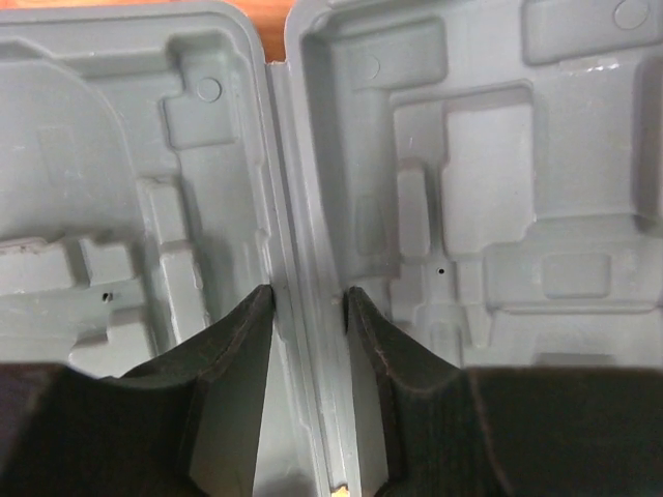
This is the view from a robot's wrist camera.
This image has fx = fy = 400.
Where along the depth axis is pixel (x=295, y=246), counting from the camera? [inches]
5.4
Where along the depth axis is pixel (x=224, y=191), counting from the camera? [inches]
5.9
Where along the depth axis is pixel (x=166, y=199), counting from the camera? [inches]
5.8
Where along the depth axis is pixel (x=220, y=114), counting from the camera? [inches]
5.6
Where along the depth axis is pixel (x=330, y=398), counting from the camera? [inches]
6.1
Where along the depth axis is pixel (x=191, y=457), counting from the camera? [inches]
2.7
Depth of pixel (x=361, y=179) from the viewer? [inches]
5.8
